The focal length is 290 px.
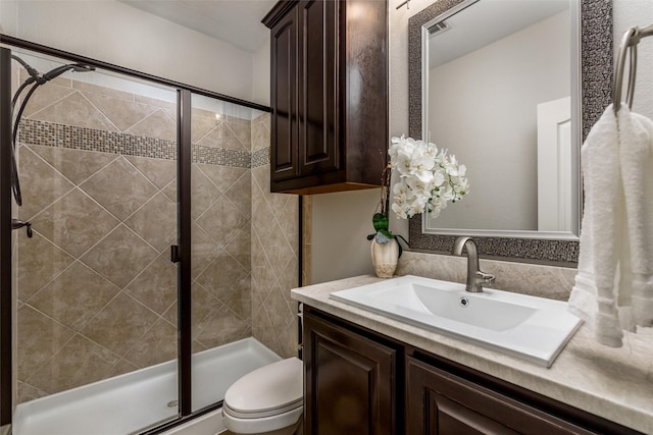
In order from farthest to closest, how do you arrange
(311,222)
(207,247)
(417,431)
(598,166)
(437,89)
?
(207,247) → (311,222) → (437,89) → (417,431) → (598,166)

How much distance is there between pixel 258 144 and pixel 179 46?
94 centimetres

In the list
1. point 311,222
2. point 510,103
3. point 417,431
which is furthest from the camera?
point 311,222

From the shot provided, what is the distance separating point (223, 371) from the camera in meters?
2.06

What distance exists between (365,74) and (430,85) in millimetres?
273

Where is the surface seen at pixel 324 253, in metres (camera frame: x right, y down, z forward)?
(-0.01, 0.20, 1.64)

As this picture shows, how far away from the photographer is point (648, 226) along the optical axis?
0.43 meters

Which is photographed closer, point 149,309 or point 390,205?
point 390,205

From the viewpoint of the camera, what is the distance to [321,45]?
120cm

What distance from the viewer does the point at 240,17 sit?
2107 millimetres

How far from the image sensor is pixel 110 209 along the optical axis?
1890 millimetres

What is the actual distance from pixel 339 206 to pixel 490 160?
74cm

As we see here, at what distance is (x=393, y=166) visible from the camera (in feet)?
3.51

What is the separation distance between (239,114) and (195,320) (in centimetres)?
153

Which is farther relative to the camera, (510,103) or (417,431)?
(510,103)

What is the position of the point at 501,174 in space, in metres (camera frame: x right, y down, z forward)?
(0.62, -0.15, 1.03)

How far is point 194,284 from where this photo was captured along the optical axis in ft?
6.53

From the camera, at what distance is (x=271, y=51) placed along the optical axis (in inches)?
61.3

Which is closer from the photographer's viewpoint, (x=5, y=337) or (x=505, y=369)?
(x=505, y=369)

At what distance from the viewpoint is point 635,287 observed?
0.43 m

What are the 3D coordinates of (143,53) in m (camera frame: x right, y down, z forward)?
(-1.29, -1.16, 2.03)

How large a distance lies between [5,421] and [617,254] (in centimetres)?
233

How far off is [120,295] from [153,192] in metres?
0.73
